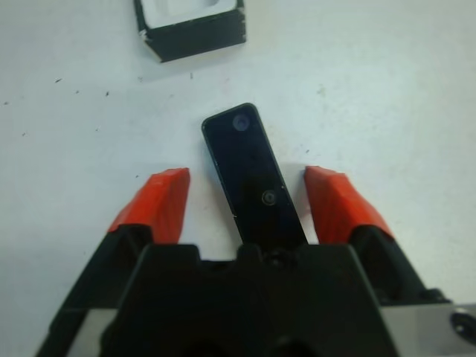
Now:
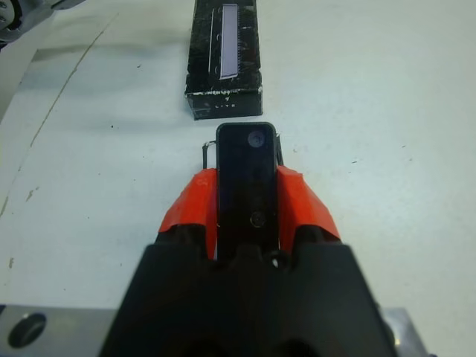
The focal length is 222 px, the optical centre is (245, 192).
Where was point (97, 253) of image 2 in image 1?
[34, 30]
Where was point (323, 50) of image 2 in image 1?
out of view
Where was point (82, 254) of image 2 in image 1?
[21, 35]
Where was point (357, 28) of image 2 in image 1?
out of view
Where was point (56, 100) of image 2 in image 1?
out of view
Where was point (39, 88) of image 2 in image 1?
out of view
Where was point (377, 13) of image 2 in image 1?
out of view
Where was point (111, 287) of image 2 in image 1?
[57, 56]
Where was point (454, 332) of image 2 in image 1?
[410, 43]
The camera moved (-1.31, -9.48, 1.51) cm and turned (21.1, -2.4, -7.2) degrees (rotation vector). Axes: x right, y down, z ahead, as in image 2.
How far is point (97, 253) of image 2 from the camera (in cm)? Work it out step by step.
In image 1: (34, 30)
Lens distortion: too large to triangulate
Depth by eye ≈ 13.9 cm
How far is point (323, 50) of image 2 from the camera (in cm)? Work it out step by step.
In image 1: out of view, so can't triangulate
Depth by eye ≈ 19.8 cm
